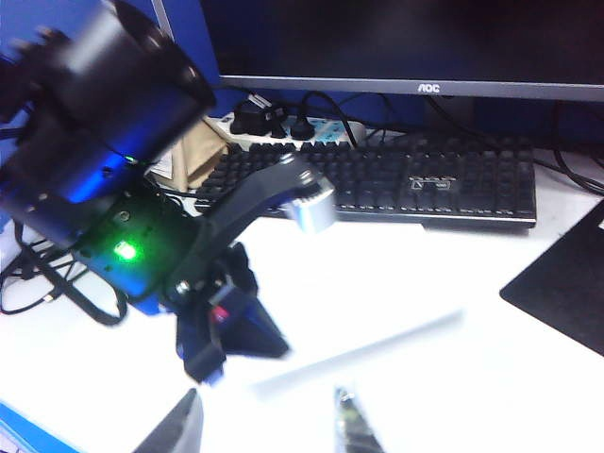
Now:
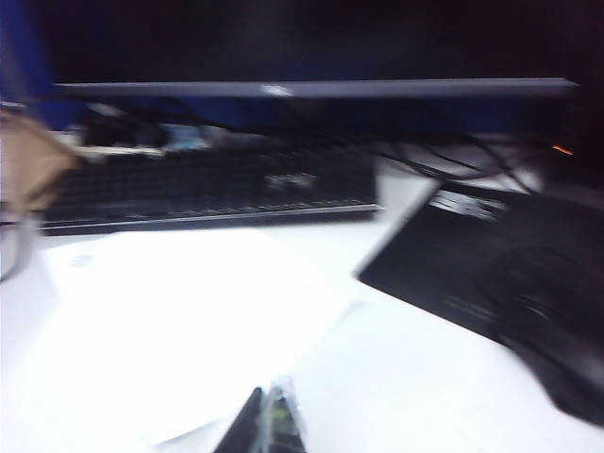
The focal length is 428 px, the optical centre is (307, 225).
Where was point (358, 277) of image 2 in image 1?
[502, 295]
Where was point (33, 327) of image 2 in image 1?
hidden
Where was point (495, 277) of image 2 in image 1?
out of view
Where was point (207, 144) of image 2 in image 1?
[352, 140]
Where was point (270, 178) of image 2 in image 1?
[413, 180]
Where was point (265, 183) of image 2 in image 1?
[408, 184]
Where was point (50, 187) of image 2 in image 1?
[207, 169]
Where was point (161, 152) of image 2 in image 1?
[308, 145]
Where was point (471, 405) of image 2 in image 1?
out of view
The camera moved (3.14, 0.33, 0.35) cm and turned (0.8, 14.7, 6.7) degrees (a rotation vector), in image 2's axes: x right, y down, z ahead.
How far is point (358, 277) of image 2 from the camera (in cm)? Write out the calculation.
Same point in image 1: (502, 295)
Lens distortion: small
Without the rotation = (502, 295) rotated by (-0.8, -14.7, -6.7) degrees = (388, 280)
Shift in x = 388 - 358 = 30 px
Pixels from centre = 388 - 307 = 81 px
Depth = (focal length * move right - pixels from centre * move ahead) / shift = (428 * 3.14 - 81 * 0.35) / 30 = (1343.92 - 28.35) / 30 = 1315.57 / 30 = 43.9 cm
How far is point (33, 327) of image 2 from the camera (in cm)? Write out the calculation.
Same point in image 1: hidden, so can't triangulate
Depth by eye ≈ 43.4 cm
